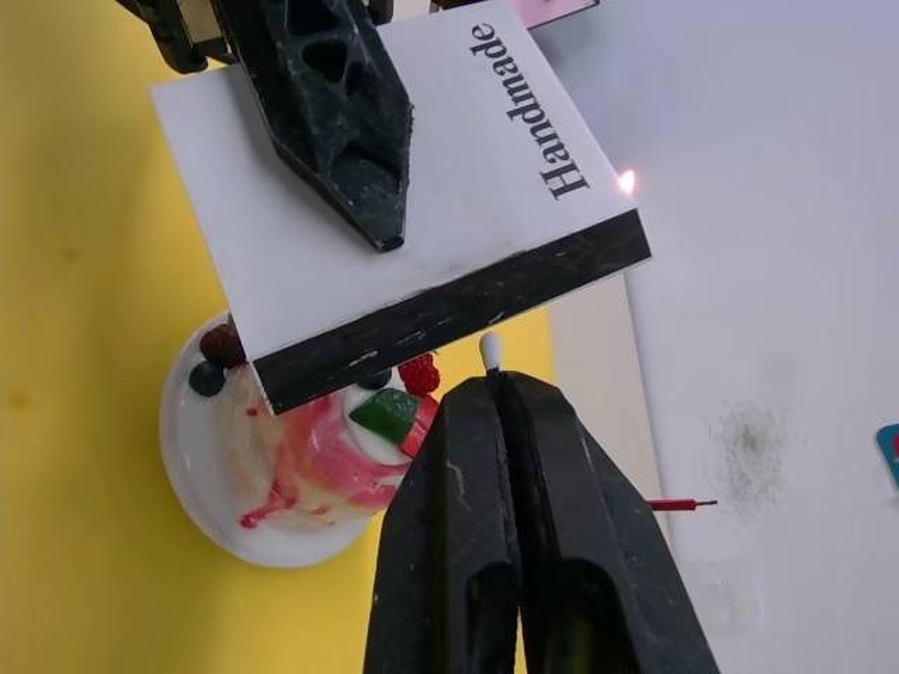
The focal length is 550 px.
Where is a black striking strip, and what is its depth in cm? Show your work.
Location: (323, 364)
Opposite edges: (265, 387), (643, 232)
Span in pixels = √((643 − 265)² + (387 − 232)²) = 409 px
Real span ≈ 8.4 cm
Depth = focal length × real span ÷ span in pixels = 550 × 8.4 ÷ 409 = 11.3 cm
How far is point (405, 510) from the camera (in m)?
0.067
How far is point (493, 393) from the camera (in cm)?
9.4
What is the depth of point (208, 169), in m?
0.111
